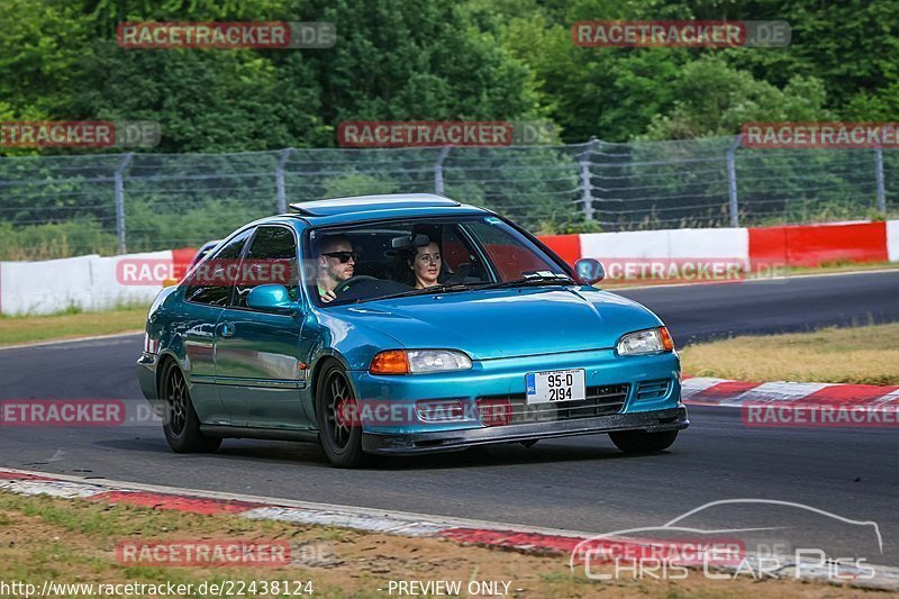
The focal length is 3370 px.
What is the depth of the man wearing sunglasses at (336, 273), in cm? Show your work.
Endpoints: (331, 236), (330, 301)
Real size ≈ 38.2 cm
Size in the image = √((331 - 330)² + (301 - 236)²) = 65 px
Depth = focal length · real size / size in the image = 3370 · 38.2 / 65 = 1980.5 cm
